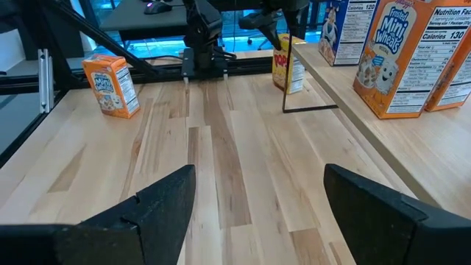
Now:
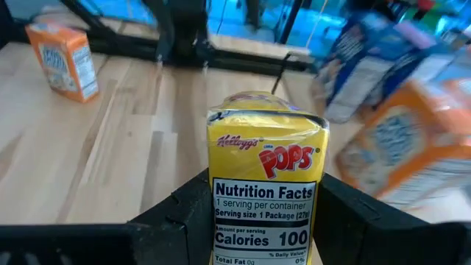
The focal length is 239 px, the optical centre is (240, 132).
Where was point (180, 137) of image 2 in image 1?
[213, 127]
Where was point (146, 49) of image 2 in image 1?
[173, 70]
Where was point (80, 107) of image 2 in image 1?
[127, 121]
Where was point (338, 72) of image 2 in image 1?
[335, 18]
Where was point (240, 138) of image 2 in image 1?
moved
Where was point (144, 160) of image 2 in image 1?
[185, 149]
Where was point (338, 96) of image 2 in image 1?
[341, 36]
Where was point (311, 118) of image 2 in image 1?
moved
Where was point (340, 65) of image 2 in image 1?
[334, 12]
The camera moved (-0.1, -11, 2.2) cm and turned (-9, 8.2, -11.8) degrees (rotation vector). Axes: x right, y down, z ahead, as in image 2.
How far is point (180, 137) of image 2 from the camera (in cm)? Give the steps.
Match in image 1: (213, 127)
Lens distortion: small
Without the rotation = (213, 127) rotated by (9, -8.2, 11.8) degrees = (183, 79)
Disparity in y = 79 − 137 = -58 px
Pixels from centre = 79 − 132 = -53 px
Depth = (focal length × move down − pixels from centre × move ahead) ÷ disparity = (239 × (-11) − (-53) × 2.2) ÷ (-58) = (-2629 − (-116.6)) ÷ (-58) = -2512.4 ÷ (-58) = 43.3 cm
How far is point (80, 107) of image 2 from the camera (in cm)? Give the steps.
Match in image 1: (127, 121)
Lens distortion: small
Without the rotation = (127, 121) rotated by (9, -8.2, 11.8) degrees = (87, 51)
Disparity in y = 51 − 107 = -56 px
Pixels from centre = 51 − 132 = -81 px
Depth = (focal length × move down − pixels from centre × move ahead) ÷ disparity = (239 × (-11) − (-81) × 2.2) ÷ (-56) = (-2629 − (-178.2)) ÷ (-56) = -2450.8 ÷ (-56) = 43.8 cm
